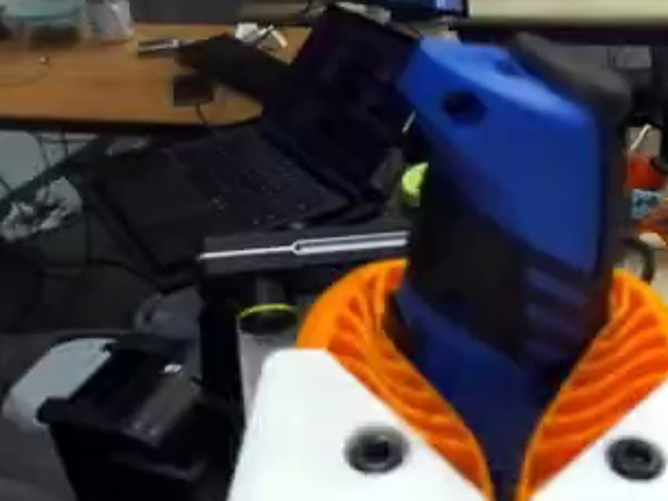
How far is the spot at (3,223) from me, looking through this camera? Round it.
Somewhere near 252 centimetres.
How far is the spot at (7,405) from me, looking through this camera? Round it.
Somewhere near 40 centimetres.
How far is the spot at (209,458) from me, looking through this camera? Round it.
Somewhere near 38 centimetres.
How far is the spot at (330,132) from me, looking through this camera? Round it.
Somewhere near 100 centimetres.
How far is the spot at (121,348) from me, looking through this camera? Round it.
Somewhere near 42 centimetres.
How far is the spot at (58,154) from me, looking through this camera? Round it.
Somewhere near 282 centimetres.
